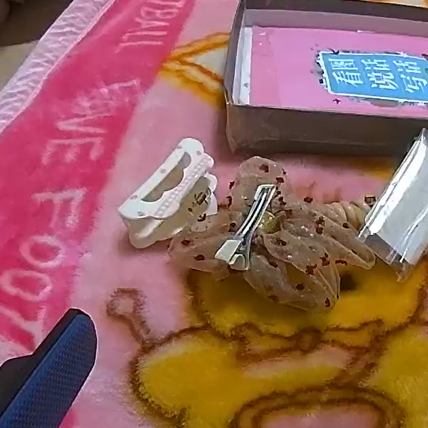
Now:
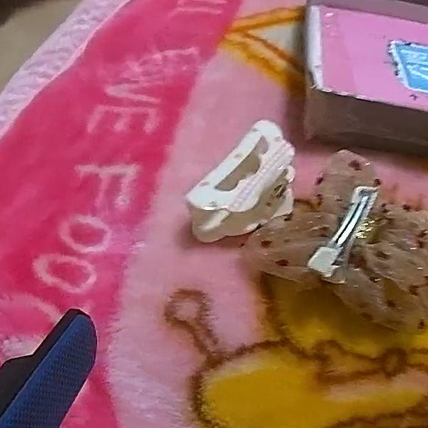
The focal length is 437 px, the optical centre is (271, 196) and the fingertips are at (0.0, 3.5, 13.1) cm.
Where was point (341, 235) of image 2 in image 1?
[244, 228]
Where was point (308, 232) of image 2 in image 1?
[219, 229]
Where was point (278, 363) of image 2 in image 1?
[201, 345]
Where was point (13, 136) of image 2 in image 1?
out of view
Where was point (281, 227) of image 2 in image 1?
[197, 227]
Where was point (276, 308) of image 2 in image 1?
[199, 298]
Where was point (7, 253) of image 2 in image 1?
out of view
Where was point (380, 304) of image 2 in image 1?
[285, 286]
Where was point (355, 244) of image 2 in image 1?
[256, 234]
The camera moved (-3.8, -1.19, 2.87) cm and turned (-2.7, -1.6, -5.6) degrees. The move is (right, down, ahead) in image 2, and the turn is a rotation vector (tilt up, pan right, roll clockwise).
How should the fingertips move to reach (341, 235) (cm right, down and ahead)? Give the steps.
In image 1: (244, 228)
Lens distortion: small
Without the rotation = (244, 228) rotated by (2.7, 1.6, 5.6) degrees = (254, 205)
Shift in x = 254 − 341 = -87 px
Pixels from centre = 254 − 271 = -17 px
Depth = (focal length × move right − pixels from centre × move ahead) ÷ shift = (437 × (-3.8) − (-17) × 2.87) ÷ (-87) = (-1660.6 − (-48.79)) ÷ (-87) = -1611.81 ÷ (-87) = 18.5 cm
Right of the camera = (x − centre x) × depth ÷ focal length = (341 − 271) × 18.5 ÷ 437 = 3.0 cm
Down from the camera = (y − centre y) × depth ÷ focal length = (235 − 196) × 18.5 ÷ 437 = 1.7 cm
Offset = (right, down, depth) − fingertips = (3.0, 1.7, 18.5) − (0.0, 3.5, 13.1) = (3.0, -1.8, 5.4) cm
Between the fingers? no
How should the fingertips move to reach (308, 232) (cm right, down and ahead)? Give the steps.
In image 1: (219, 229)
Lens distortion: small
Without the rotation = (219, 229) rotated by (2.7, 1.6, 5.6) degrees = (229, 204)
Shift in x = 229 − 308 = -79 px
Pixels from centre = 229 − 271 = -42 px
Depth = (focal length × move right − pixels from centre × move ahead) ÷ shift = (437 × (-3.8) − (-42) × 2.87) ÷ (-79) = (-1660.6 − (-120.54)) ÷ (-79) = -1540.06 ÷ (-79) = 19.5 cm
Right of the camera = (x − centre x) × depth ÷ focal length = (308 − 271) × 19.5 ÷ 437 = 1.7 cm
Down from the camera = (y − centre y) × depth ÷ focal length = (232 − 196) × 19.5 ÷ 437 = 1.6 cm
Offset = (right, down, depth) − fingertips = (1.7, 1.6, 19.5) − (0.0, 3.5, 13.1) = (1.7, -1.9, 6.4) cm
Between the fingers? no
